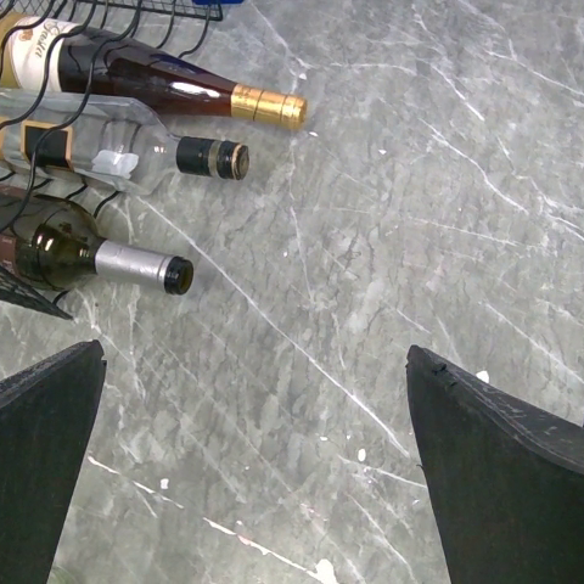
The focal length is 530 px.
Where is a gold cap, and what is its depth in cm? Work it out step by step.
Location: (278, 108)
Opposite edges: (232, 100), (306, 115)
Span in pixels = sqrt((306 - 232)**2 + (115 - 100)**2) = 76 px
True span ~ 6.6 cm
Depth = focal length * true span / span in pixels = 530 * 6.6 / 76 = 46.0 cm
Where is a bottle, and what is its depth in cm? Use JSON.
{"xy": [138, 72], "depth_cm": 46.8}
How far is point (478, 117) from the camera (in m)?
0.482
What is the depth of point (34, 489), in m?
0.108
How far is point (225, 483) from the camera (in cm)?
37.2
